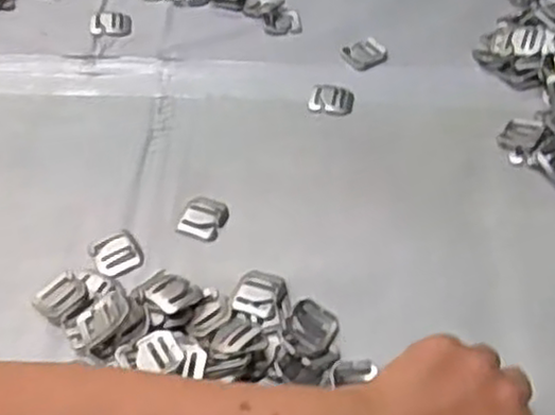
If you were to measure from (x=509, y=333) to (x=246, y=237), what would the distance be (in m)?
0.185

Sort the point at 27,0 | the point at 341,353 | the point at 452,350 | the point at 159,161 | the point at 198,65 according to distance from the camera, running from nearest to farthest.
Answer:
the point at 452,350, the point at 341,353, the point at 159,161, the point at 198,65, the point at 27,0

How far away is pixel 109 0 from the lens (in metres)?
0.735

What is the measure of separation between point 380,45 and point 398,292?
0.270m

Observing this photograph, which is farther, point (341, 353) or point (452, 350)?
point (341, 353)

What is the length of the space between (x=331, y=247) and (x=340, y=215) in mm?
31

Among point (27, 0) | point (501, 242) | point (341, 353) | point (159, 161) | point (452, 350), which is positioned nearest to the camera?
point (452, 350)

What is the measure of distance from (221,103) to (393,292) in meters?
0.227

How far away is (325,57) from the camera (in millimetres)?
670

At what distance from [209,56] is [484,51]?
243mm

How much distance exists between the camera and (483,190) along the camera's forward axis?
0.567 meters

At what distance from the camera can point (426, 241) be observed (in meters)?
0.531

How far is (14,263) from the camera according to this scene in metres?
0.520

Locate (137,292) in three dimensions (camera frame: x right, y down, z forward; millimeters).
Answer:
(-88, 53, 482)

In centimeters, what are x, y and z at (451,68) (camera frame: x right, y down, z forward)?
(15.2, -12.1, 66.8)

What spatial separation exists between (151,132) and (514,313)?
0.303 meters

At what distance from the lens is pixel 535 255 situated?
1.723 feet

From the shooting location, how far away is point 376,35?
0.691 meters

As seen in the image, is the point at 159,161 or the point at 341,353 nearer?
the point at 341,353

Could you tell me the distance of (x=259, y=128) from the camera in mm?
610

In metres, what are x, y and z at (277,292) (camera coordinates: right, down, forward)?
(0.000, 0.055, 0.498)

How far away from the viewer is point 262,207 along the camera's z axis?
552 millimetres
